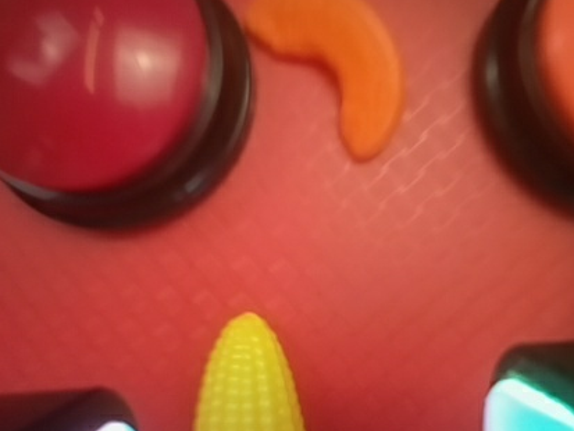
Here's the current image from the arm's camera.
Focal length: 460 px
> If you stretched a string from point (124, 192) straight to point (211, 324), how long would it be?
0.047m
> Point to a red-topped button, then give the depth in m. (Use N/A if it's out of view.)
(88, 60), 0.118m
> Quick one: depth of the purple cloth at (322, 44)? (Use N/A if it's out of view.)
N/A
